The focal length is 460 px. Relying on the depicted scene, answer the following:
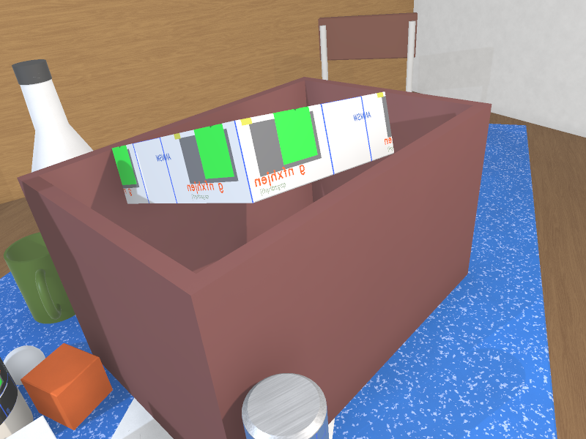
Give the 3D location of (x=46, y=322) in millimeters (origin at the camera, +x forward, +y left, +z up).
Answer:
(568, 304, -127)

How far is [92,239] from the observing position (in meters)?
0.327

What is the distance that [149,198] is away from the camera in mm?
422

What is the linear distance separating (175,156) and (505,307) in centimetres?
40.4

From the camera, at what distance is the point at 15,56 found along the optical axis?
2385 mm

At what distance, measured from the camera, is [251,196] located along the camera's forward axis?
313 millimetres

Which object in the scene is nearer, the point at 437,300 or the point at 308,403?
the point at 308,403

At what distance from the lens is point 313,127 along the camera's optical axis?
1.148 ft

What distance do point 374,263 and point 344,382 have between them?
0.116 metres

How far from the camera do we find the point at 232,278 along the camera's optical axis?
0.871ft

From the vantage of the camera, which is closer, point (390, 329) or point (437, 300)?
point (390, 329)

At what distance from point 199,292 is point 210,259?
1.131ft

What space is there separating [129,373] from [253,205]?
267 millimetres

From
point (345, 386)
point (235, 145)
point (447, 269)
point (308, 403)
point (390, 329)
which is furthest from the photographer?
point (447, 269)

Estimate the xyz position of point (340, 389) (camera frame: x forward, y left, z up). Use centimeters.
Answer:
(41.6, -4.3, -15.4)

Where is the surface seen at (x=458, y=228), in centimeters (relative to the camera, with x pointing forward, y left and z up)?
(51.3, -18.5, -1.0)

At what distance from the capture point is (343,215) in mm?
332

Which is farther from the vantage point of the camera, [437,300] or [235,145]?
[437,300]

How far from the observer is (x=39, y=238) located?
1.902 ft

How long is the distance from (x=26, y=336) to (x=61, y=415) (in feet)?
0.549

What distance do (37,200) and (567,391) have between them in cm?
142.1

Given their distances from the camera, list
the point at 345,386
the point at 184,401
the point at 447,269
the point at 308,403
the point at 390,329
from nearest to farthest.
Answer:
the point at 308,403 → the point at 184,401 → the point at 345,386 → the point at 390,329 → the point at 447,269

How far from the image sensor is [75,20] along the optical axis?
2458 millimetres
